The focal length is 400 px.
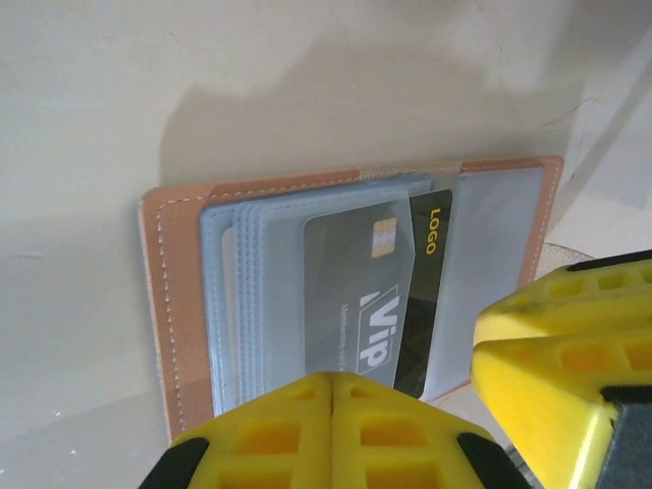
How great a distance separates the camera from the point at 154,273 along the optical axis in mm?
94

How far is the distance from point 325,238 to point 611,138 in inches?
7.01

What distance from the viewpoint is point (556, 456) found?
92 millimetres

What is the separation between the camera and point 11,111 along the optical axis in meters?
0.07

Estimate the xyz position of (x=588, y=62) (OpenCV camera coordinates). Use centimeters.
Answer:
(10.8, -7.5, 16.4)

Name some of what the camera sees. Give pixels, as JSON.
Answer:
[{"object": "clear sleeve", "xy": [357, 295]}]

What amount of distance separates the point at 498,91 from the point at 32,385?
0.525ft

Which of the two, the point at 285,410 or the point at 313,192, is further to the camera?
the point at 313,192

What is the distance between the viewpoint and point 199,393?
4.38 inches

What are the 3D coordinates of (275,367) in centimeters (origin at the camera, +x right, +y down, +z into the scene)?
(-1.5, 3.5, 11.5)

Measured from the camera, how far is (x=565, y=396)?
8.7 cm

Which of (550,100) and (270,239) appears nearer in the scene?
(270,239)

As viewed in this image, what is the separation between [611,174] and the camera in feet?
0.70

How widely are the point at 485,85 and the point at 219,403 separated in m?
0.13

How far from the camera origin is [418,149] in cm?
12.7

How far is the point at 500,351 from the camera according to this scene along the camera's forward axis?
0.11m

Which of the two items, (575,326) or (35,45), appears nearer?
(35,45)

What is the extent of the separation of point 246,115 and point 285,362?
6.8cm
